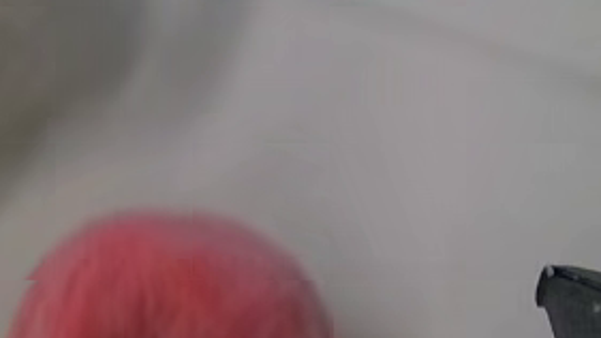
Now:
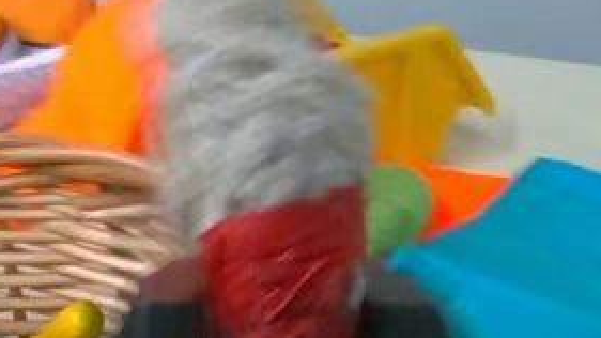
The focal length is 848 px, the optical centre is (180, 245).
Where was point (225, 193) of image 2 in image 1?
out of view
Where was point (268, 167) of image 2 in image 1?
out of view
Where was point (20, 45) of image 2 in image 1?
out of view
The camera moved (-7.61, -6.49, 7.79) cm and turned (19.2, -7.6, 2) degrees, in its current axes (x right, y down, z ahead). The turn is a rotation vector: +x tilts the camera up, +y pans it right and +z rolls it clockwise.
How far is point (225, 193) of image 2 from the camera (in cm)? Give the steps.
Match in image 1: out of view, so can't triangulate
Depth by eye: about 7.1 cm
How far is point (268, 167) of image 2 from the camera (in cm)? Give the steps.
Match in image 1: out of view, so can't triangulate
Depth by eye: about 7.0 cm
